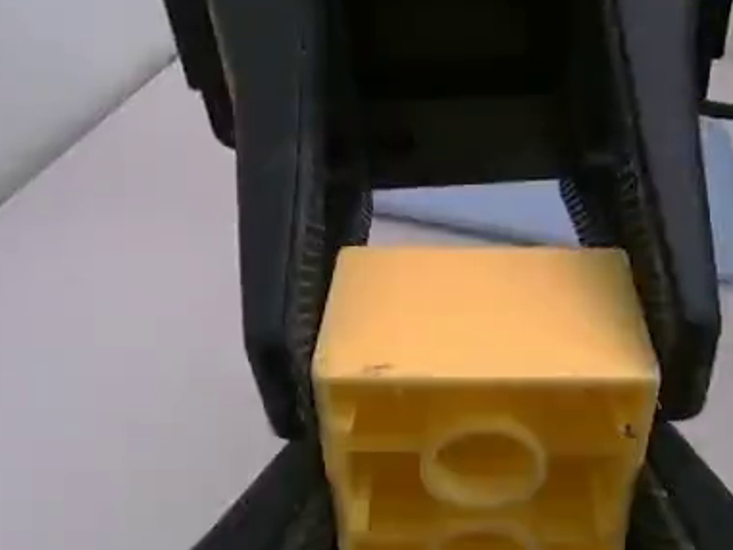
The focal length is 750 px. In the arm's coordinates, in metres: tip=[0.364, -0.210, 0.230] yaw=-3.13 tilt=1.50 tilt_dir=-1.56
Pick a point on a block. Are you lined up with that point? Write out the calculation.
Block: pixel (487, 377)
Going straight down, the gripper lands at: (484, 441)
Gap right in the picture ≈ -0.001 m
Gap up in the picture ≈ -0.016 m, after correcting for the viewing angle (in raw pixels, the point is above the landing spot)
Picture right, in the arm's axes = (cos(yaw), sin(yaw)) = (cos(-3.13), sin(-3.13)) = (-1.000, -0.012)
Picture up, in the arm's axes = (-sin(yaw), cos(yaw)) = (0.012, -1.000)
Move = gap right × picture right + gap up × picture up = -0.001 × (-1.000, -0.012) + (-0.016) × (0.012, -1.000) = (0.001, 0.016) m
Goal = tip + move = (0.364, -0.210) + (0.001, 0.016) = (0.365, -0.194) m
Length of the move = √(0.001² + 0.016²) = 0.016 m
Lined up (within 0.02 m)? 0.016 < 0.02, so yes
